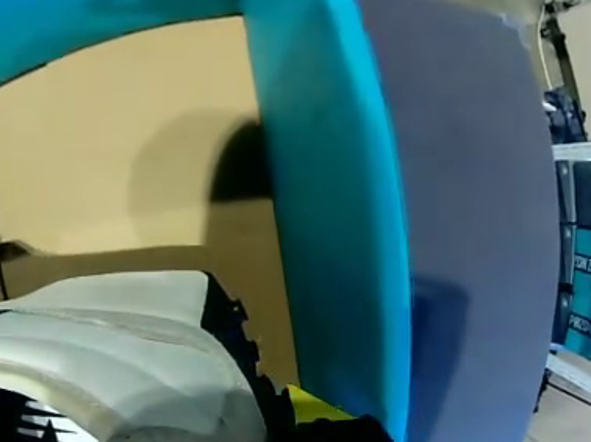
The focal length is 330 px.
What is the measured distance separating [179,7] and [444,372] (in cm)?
35.6

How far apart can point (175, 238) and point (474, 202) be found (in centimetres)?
23.8

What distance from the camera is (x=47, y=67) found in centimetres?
17.0

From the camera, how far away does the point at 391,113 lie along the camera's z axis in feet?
0.772

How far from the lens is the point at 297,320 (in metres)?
0.202

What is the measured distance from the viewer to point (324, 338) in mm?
149

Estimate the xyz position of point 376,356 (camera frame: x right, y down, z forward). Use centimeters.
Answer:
(2.6, 4.1, 9.3)

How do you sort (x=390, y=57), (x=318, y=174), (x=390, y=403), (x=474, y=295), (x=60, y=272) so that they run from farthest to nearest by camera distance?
(x=474, y=295)
(x=390, y=57)
(x=60, y=272)
(x=318, y=174)
(x=390, y=403)

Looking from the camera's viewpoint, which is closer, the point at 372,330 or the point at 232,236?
the point at 372,330

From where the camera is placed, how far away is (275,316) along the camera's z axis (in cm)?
21.4

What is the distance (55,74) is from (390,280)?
0.246 metres

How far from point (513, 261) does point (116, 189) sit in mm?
342

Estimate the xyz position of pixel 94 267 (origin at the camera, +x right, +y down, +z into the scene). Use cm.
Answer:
(-13.2, 2.8, 18.6)

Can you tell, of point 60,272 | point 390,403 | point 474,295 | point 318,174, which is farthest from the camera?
point 474,295

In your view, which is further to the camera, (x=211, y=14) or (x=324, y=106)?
(x=211, y=14)

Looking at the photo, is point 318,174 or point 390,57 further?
point 390,57

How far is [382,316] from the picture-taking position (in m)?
0.088

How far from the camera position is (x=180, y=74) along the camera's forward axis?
0.637ft

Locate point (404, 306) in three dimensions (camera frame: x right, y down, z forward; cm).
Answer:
(3.0, 2.3, 8.6)

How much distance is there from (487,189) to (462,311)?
0.358 ft

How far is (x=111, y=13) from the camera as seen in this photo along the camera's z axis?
0.153 meters

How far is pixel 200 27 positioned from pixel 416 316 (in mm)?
270

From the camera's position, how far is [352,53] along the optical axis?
8.0 cm
